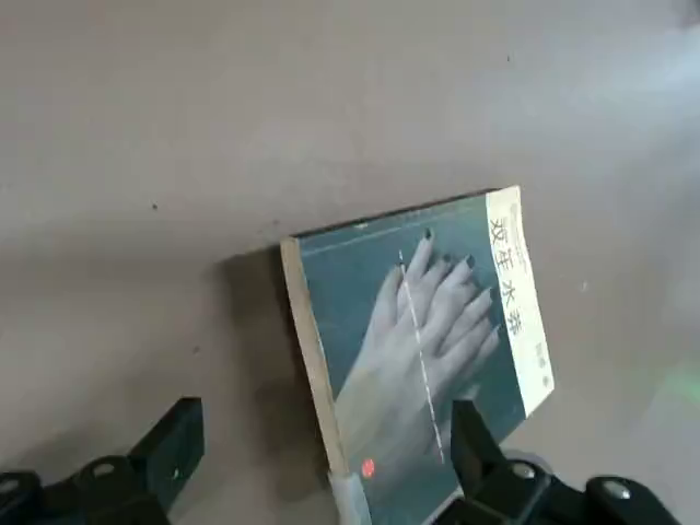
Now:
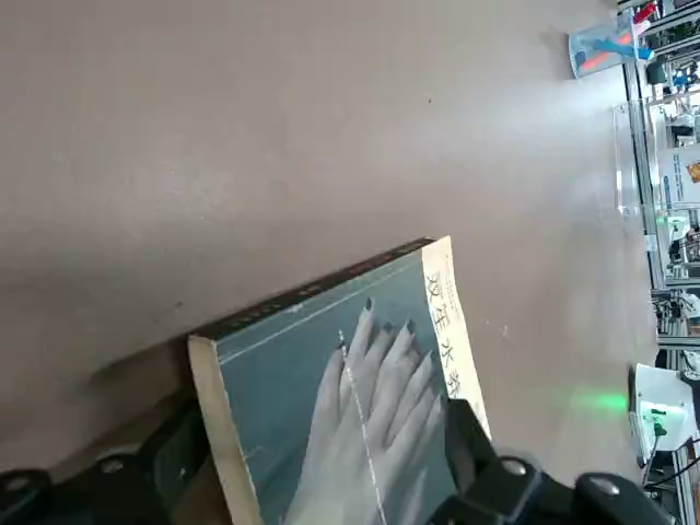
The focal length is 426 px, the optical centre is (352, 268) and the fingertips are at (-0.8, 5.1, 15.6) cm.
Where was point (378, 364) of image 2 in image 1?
[435, 286]
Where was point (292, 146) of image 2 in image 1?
[370, 99]
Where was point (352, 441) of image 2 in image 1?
[406, 342]
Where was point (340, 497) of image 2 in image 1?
[393, 382]
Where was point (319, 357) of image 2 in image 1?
[380, 268]
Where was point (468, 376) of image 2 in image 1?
[531, 319]
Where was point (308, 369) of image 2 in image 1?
[370, 275]
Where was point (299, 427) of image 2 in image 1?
[361, 318]
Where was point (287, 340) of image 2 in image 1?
[354, 249]
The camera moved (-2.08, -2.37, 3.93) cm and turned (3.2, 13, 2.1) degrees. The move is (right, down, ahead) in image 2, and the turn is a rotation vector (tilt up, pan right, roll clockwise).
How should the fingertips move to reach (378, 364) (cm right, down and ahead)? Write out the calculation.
Same point in image 1: (435, 286)
Lens distortion: small
Without the rotation = (435, 286) rotated by (-3.2, -13, -2.1) degrees = (338, 308)
Disparity in y = 308 − 364 = -56 px
Pixels from centre = 308 − 268 = 40 px
Depth = (focal length × move down − pixels from centre × move ahead) / disparity = (426 × (-2.37) − 40 × 3.93) / (-56) = (-1009.62 − 157.2) / (-56) = -1166.82 / (-56) = 20.8 cm
Right of the camera = (x − centre x) × depth / focal length = (378 − 352) × 20.8 / 426 = 1.3 cm
Down from the camera = (y − centre y) × depth / focal length = (364 − 268) × 20.8 / 426 = 4.7 cm
Offset = (right, down, depth) − fingertips = (1.3, 4.7, 20.8) − (-0.8, 5.1, 15.6) = (2.1, -0.4, 5.2) cm
Would the fingertips close on that exact spot? no
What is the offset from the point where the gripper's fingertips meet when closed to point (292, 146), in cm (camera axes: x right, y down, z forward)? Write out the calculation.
Same point in image 1: (370, 99)
Lens distortion: small
Without the rotation = (370, 99) rotated by (-3.2, -13, -2.1) degrees = (267, 125)
Disparity in x = 267 − 292 = -25 px
Pixels from centre = 267 − 352 = -85 px
Depth = (focal length × move right − pixels from centre × move ahead) / disparity = (426 × (-2.08) − (-85) × 3.93) / (-25) = (-886.08 − (-334.05)) / (-25) = -552.03 / (-25) = 22.1 cm
Right of the camera = (x − centre x) × depth / focal length = (292 − 352) × 22.1 / 426 = -3.1 cm
Down from the camera = (y − centre y) × depth / focal length = (146 − 268) × 22.1 / 426 = -6.3 cm
Offset = (right, down, depth) − fingertips = (-3.1, -6.3, 22.1) − (-0.8, 5.1, 15.6) = (-2.3, -11.4, 6.5) cm
Would the fingertips close on that exact spot? no
